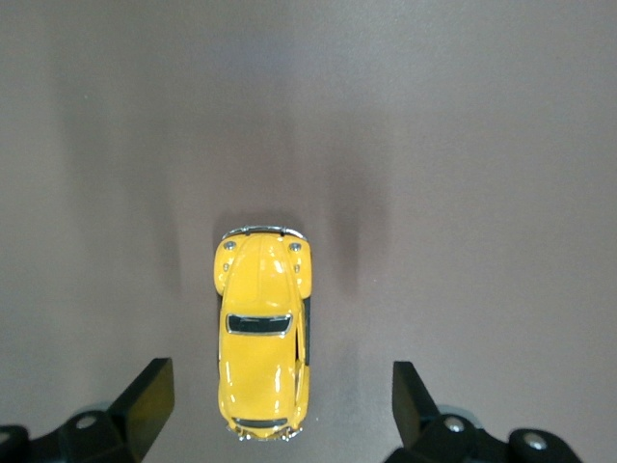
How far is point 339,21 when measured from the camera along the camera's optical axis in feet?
0.573

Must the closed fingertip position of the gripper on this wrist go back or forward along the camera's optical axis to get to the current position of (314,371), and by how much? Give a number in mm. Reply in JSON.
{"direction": "forward", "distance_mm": 36}

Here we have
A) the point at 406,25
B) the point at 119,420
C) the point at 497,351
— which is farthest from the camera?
the point at 497,351

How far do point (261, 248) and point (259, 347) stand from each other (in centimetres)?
4.4

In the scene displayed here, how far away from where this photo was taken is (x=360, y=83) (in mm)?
179

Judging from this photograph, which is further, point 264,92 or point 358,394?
point 358,394

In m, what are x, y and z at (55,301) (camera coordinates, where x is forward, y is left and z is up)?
(0.193, 0.134, -0.036)

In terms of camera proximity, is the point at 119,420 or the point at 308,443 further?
the point at 308,443

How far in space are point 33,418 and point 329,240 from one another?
188 millimetres

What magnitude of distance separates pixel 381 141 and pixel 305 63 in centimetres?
5.2

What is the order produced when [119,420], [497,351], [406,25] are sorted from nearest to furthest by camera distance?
[119,420] < [406,25] < [497,351]

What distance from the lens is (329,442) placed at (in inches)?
8.07

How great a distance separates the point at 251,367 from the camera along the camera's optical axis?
166 mm

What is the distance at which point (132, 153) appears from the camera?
0.183 m

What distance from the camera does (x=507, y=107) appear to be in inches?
7.09

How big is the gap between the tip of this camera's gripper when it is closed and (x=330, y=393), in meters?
0.051

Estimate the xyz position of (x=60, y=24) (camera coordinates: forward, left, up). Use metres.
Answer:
(0.175, 0.118, 0.098)

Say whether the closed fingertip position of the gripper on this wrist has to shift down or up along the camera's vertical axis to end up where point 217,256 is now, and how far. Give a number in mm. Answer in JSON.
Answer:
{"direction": "up", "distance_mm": 49}

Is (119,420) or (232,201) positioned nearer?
(119,420)

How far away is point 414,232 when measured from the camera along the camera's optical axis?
189mm

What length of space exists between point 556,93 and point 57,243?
10.23 inches

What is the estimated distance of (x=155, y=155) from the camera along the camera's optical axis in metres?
0.184

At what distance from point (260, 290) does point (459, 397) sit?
0.125 metres

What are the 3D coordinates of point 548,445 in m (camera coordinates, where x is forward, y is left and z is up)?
(0.093, -0.060, -0.053)

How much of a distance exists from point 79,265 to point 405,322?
172 mm

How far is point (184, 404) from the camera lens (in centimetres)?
20.2

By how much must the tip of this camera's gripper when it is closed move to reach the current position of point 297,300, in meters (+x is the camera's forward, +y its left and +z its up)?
(0.009, -0.005, 0.028)
